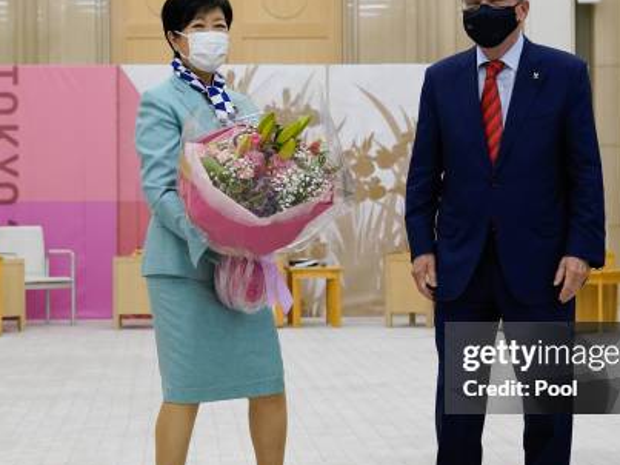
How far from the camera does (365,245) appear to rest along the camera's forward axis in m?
15.1

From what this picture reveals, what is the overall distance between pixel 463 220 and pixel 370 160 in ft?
36.0

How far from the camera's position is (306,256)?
15.4m

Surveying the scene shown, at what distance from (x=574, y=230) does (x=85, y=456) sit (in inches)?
111

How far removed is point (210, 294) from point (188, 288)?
0.06m

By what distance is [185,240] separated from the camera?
4.00m

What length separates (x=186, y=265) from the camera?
400 centimetres

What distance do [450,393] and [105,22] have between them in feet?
43.6

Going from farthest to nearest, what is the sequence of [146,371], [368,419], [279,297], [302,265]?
1. [302,265]
2. [146,371]
3. [368,419]
4. [279,297]

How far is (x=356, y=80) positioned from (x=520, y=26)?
36.0 feet

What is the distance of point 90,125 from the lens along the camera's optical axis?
15.0 metres

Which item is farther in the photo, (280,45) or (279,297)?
(280,45)

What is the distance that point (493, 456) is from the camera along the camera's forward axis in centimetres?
589

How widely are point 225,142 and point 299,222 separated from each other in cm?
28

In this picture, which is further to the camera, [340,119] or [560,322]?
[340,119]

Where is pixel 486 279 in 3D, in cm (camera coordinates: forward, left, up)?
(409, -49, -13)

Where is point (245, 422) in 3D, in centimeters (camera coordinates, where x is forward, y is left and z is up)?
(708, 31, -91)

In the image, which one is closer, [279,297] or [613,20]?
[279,297]

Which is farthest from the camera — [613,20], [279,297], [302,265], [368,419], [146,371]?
[613,20]

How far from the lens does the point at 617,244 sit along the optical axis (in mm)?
16828

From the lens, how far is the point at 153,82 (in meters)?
14.9

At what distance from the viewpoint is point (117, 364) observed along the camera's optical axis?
10366 millimetres

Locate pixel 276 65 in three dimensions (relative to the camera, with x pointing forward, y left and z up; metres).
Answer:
(15.01, 0.34, 1.69)
